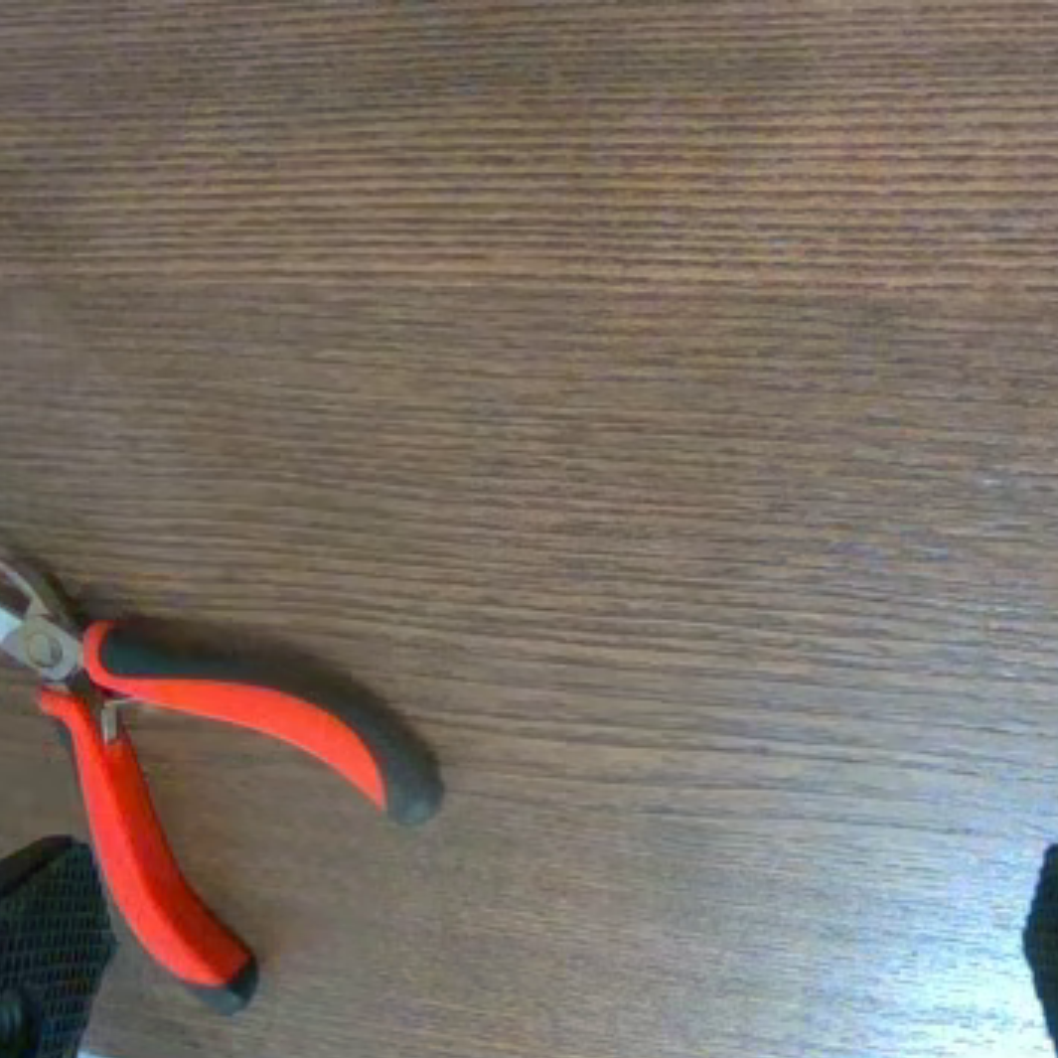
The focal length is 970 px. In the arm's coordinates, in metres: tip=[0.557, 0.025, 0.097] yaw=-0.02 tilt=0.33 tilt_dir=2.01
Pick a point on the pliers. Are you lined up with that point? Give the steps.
Pliers: at (105, 666)
Spot straight below the gripper: (636, 638)
Gap right in the image ≈ -0.111 m
Gap up in the image ≈ -0.008 m
Image right, in the arm's axes = (cos(yaw), sin(yaw)) = (cos(-0.02), sin(-0.02)) = (1.000, -0.020)
Image up, in the arm's axes = (-sin(yaw), cos(yaw)) = (0.020, 1.000)
Move = gap right × image right + gap up × image up = -0.111 × (1.000, -0.020) + (-0.008) × (0.020, 1.000) = (-0.111, -0.006) m
Goal = tip + move = (0.557, 0.025) + (-0.111, -0.006) = (0.446, 0.019) m
Length of the move = √((-0.111)² + (-0.006)²) = 0.111 m
Lined up (within 0.02 m)? 0.111 ≥ 0.02, so no
